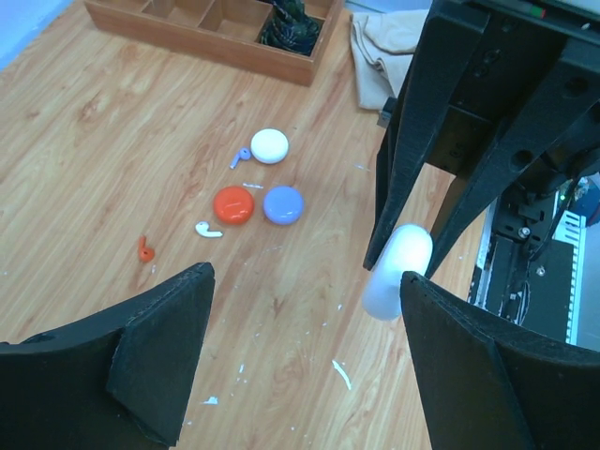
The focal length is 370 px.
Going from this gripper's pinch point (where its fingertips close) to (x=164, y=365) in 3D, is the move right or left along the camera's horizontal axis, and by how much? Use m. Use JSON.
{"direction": "left", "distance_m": 0.039}

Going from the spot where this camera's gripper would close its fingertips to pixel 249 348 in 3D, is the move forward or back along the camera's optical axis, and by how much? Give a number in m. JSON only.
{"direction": "forward", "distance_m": 0.245}

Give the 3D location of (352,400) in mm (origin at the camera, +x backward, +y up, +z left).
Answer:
(-380, -180, -48)

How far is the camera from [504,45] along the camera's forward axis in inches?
5.58

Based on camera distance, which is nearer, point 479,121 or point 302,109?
point 479,121

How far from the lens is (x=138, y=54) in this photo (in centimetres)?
54.9

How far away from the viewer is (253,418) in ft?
1.205

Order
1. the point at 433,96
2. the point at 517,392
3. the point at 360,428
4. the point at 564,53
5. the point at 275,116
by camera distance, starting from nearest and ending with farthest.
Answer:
the point at 517,392 < the point at 564,53 < the point at 433,96 < the point at 360,428 < the point at 275,116

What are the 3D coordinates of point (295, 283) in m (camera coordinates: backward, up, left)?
(-0.425, -0.064, 0.012)

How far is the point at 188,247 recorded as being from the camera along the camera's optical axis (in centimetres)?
43.5

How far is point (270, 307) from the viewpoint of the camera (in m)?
0.413

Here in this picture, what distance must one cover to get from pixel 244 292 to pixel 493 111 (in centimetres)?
32.1

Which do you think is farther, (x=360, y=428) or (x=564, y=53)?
(x=360, y=428)

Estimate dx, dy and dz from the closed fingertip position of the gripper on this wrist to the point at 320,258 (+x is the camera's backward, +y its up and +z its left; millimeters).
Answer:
(-290, -17, -18)

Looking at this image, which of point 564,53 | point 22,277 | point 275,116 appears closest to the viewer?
point 564,53

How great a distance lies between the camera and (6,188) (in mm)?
449

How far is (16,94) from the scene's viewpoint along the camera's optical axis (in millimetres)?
506

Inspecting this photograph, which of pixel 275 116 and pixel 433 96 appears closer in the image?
pixel 433 96

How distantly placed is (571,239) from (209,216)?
18.22 inches

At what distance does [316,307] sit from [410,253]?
26.9 centimetres

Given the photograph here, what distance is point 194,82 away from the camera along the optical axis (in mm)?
534

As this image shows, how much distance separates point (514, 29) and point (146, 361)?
16.5 centimetres

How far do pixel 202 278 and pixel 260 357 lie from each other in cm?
28.3

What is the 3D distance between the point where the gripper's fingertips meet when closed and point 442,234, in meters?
0.073

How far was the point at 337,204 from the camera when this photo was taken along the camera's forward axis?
47.0 cm

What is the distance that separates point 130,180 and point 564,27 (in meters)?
0.460

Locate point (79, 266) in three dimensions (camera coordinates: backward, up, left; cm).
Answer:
(-41.6, -4.4, 26.0)
